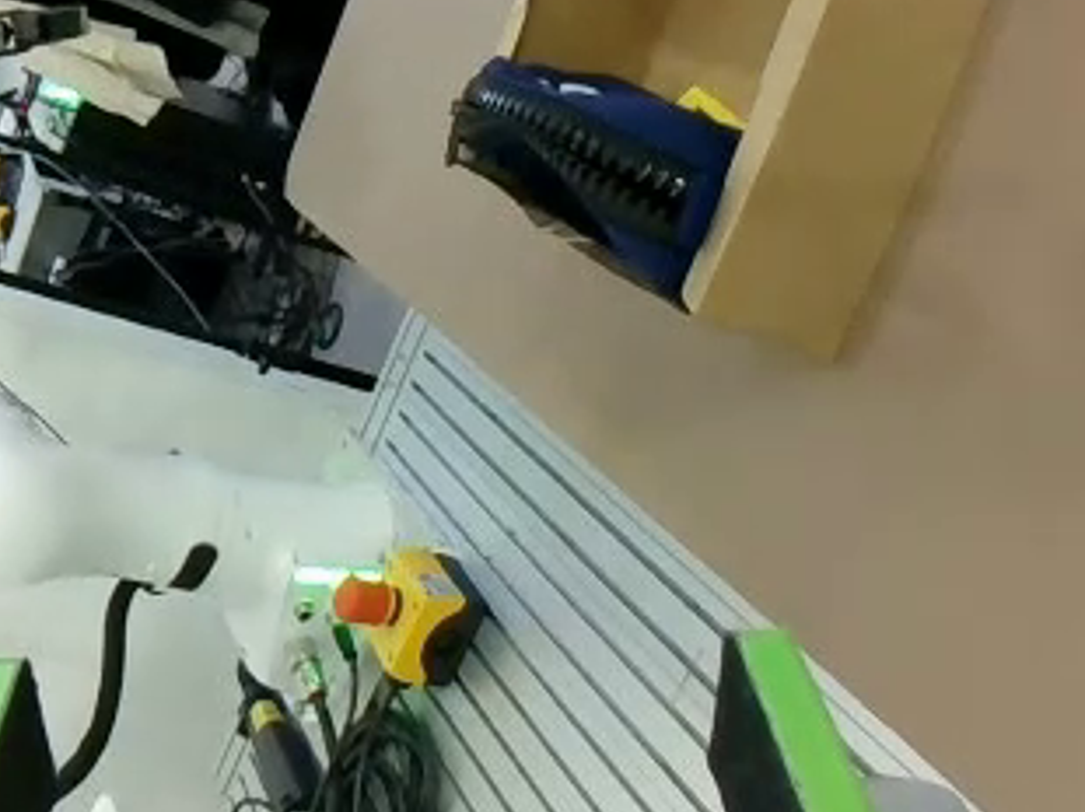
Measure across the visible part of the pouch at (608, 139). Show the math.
Actual size ≈ 7.1 cm
Edges: (556, 228), (638, 90)
Size in the image = √((638 − 556)² + (228 − 90)²) = 161 px
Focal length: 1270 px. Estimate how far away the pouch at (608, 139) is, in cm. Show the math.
Distance from the camera = focal length × actual size / size in the image = 1270 × 7.1 / 161 = 56.0 cm
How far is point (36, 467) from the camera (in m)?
0.921
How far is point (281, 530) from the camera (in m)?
1.035
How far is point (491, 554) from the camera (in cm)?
95.0
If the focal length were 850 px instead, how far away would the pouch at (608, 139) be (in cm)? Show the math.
Distance from the camera = focal length × actual size / size in the image = 850 × 7.1 / 161 = 37.5 cm
